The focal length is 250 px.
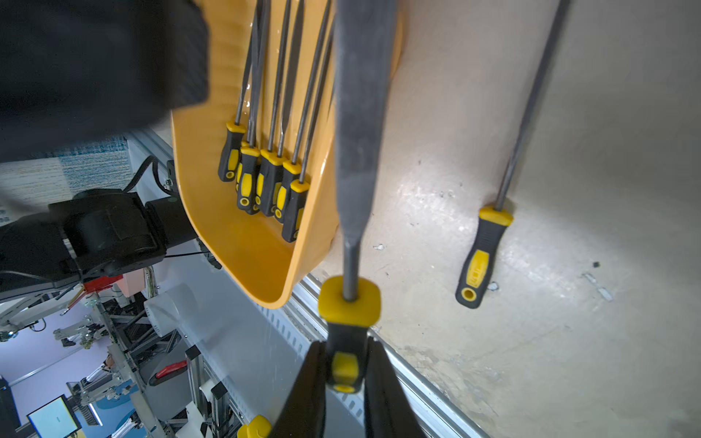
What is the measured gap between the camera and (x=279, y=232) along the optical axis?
26.5 cm

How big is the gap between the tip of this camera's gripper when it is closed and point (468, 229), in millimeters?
106

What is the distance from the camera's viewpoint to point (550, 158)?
121 millimetres

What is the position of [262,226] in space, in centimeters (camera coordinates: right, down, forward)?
(-9.3, 0.9, 27.2)

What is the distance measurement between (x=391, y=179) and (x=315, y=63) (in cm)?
9.7

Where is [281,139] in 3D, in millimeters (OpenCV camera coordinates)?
(-58, -64, 217)

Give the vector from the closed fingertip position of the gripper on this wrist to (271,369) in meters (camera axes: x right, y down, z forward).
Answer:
(-0.122, 0.181, 0.305)

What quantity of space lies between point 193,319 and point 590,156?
2.407ft

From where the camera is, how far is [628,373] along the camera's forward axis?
0.422 ft

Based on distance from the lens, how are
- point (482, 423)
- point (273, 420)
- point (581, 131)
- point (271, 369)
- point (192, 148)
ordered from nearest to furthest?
point (581, 131) → point (482, 423) → point (192, 148) → point (271, 369) → point (273, 420)

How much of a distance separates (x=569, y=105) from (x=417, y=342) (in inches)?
7.07

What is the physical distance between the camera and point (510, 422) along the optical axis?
0.585 feet

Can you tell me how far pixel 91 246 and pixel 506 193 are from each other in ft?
1.198

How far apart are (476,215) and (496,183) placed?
0.068ft

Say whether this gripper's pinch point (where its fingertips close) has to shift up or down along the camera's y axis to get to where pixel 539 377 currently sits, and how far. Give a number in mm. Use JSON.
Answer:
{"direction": "down", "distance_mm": 45}

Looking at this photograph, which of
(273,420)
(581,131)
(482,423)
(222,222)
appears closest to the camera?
(581,131)

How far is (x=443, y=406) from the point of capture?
0.697 ft

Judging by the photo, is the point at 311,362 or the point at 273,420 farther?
the point at 273,420

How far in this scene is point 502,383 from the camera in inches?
6.81

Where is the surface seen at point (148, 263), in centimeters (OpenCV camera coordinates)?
(-24.4, 5.3, 30.1)

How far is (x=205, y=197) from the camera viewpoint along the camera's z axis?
0.256m

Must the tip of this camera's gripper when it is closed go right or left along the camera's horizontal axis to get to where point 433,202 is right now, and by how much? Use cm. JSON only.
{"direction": "right", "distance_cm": 5.7}

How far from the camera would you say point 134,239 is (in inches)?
10.86

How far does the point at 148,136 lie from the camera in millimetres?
431

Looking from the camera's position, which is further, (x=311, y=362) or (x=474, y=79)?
(x=474, y=79)

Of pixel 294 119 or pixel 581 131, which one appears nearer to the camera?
pixel 581 131

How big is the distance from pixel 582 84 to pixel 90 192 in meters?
0.418
